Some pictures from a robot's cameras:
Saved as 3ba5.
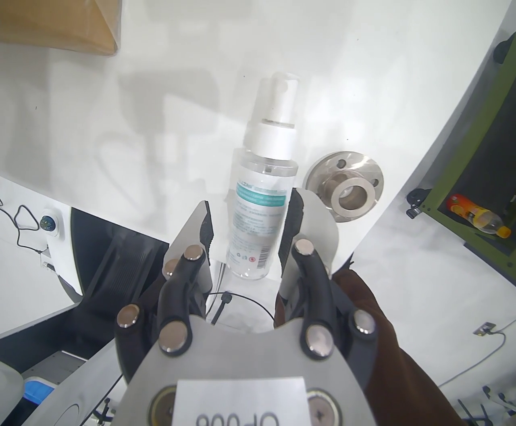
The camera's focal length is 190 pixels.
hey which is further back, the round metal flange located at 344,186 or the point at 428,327 The point at 428,327.
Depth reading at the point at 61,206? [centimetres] Around 52.7 cm.
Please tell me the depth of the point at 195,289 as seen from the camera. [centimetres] Around 7.5 cm.
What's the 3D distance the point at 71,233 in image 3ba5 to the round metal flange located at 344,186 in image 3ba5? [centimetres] Around 74.1 cm.
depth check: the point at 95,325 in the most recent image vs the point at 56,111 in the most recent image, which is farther The point at 95,325 in the most recent image.
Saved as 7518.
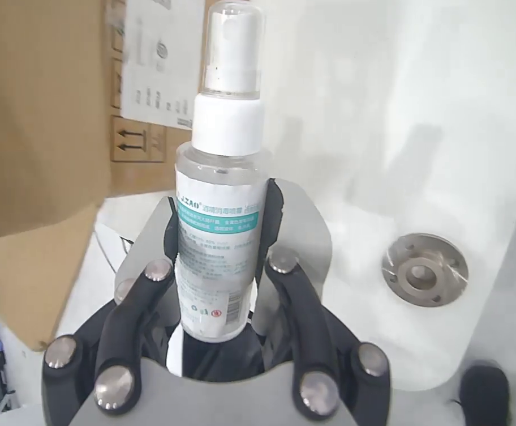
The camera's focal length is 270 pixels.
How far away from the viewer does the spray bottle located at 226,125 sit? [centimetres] Around 9.1 cm.
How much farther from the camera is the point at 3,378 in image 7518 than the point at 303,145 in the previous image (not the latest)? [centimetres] 327.8 cm.
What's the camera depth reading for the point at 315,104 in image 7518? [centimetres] Around 24.9 cm.
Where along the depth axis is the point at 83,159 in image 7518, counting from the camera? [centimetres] Around 15.0 cm.
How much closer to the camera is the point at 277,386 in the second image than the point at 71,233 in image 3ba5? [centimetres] 49.2 cm.
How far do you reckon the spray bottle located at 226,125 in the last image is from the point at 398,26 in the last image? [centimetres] Around 19.7 cm.
